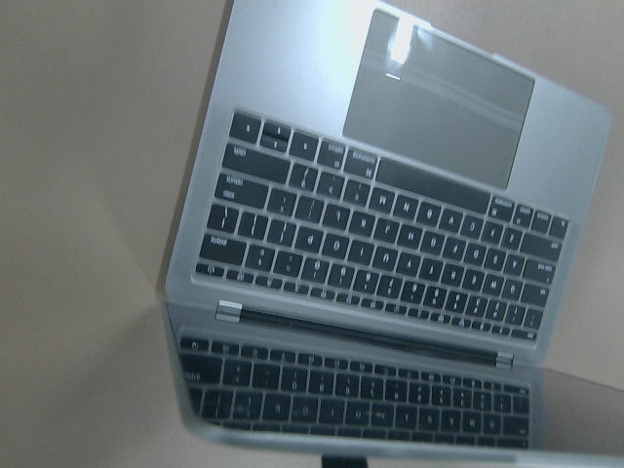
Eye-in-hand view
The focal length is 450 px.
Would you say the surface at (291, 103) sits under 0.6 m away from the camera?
Yes
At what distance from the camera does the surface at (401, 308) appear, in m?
Around 0.322 m
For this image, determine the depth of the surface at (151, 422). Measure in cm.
Around 28.7 cm
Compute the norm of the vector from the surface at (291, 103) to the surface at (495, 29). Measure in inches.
Around 6.6 in
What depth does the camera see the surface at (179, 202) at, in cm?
Around 27.6 cm
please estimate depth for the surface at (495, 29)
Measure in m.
Around 0.328 m
